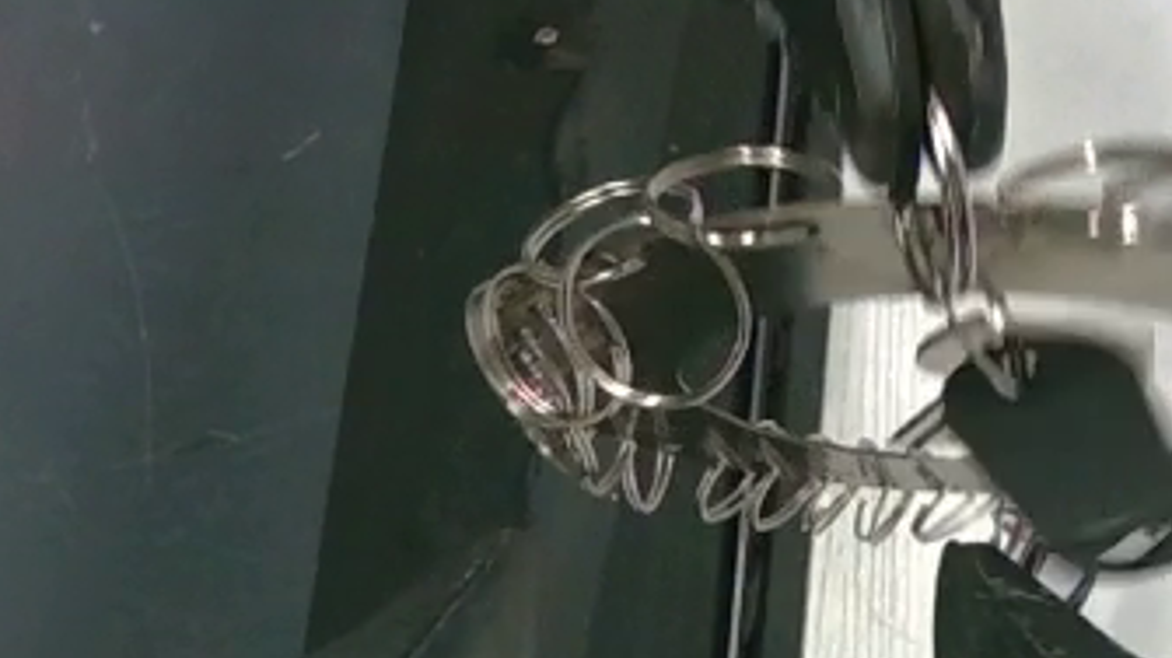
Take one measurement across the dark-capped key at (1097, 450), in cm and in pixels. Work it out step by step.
Physical size ≈ 1.8 cm
Edges: (1002, 492), (1159, 423)
Size in the image = √((1159 − 1002)² + (492 − 423)²) = 171 px
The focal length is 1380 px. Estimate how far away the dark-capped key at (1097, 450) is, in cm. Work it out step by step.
Depth = focal length × physical size ÷ size in the image = 1380 × 1.8 ÷ 171 = 14.5 cm
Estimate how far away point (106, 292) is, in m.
0.484
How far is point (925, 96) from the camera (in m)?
0.121
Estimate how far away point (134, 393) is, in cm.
46.9
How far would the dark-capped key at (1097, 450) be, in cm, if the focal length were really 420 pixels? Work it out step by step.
Depth = focal length × physical size ÷ size in the image = 420 × 1.8 ÷ 171 = 4.4 cm
